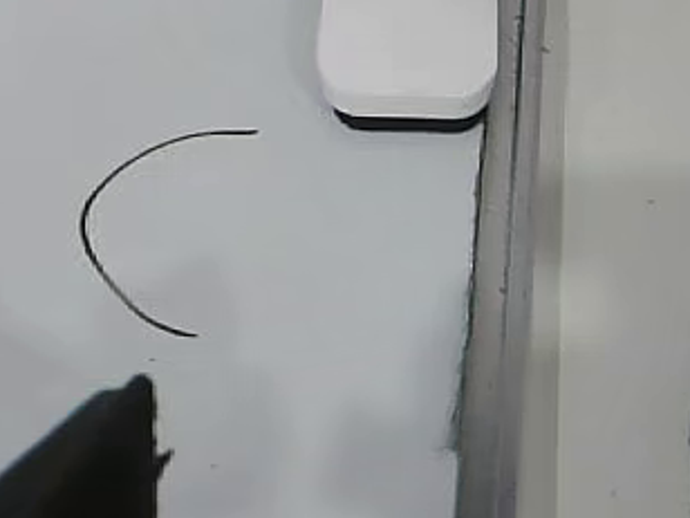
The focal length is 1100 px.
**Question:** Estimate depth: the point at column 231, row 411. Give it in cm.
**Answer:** Its depth is about 32.7 cm.

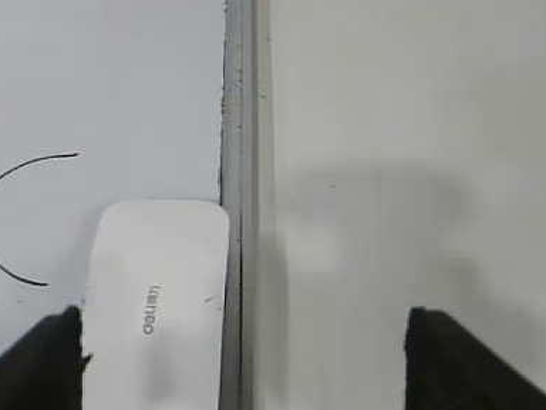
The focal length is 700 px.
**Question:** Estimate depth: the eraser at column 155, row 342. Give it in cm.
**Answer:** Its depth is about 28.4 cm.

